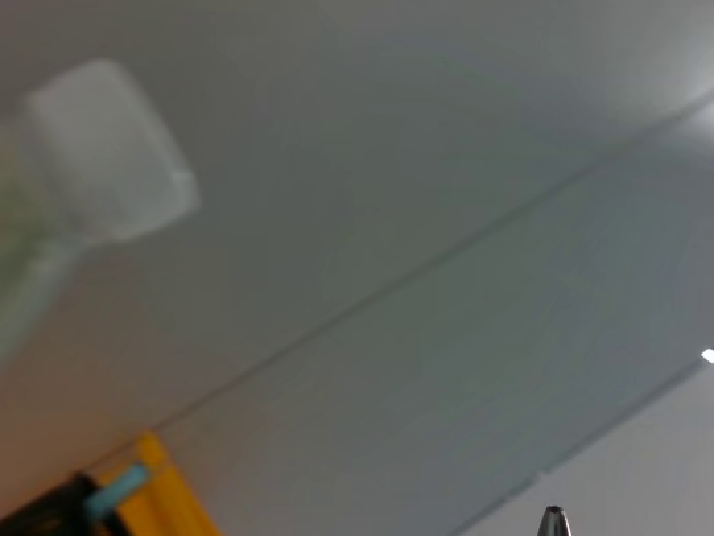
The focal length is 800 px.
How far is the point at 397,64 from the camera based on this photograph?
0.476 m

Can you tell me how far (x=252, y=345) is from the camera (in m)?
0.537

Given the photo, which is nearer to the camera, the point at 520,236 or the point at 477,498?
the point at 520,236

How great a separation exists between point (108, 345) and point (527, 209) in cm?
32.4

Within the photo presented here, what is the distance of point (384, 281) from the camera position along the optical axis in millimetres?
573

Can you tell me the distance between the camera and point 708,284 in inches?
33.52

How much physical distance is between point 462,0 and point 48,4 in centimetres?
23.6

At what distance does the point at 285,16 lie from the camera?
420 mm

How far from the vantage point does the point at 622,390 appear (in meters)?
0.889

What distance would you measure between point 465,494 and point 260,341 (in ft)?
1.284

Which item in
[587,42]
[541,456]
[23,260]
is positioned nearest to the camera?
[23,260]

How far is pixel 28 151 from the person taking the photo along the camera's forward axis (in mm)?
138

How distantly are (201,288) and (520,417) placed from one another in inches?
16.91

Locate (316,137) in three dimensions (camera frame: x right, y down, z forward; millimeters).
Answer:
(-24, -76, 470)

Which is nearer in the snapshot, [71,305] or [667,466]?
[71,305]

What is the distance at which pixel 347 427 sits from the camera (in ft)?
2.140

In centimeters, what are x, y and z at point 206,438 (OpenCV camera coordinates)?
(-10.6, 12.1, 56.8)

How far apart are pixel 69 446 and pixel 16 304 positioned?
1.291 ft

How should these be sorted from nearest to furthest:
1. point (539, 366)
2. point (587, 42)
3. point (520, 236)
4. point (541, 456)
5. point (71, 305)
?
1. point (71, 305)
2. point (587, 42)
3. point (520, 236)
4. point (539, 366)
5. point (541, 456)

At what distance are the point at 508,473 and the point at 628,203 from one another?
0.330 metres

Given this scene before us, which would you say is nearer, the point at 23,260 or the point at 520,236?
the point at 23,260

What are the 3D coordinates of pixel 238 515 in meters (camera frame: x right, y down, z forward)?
(-0.095, 0.198, 0.642)

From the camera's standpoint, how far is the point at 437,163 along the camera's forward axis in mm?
537
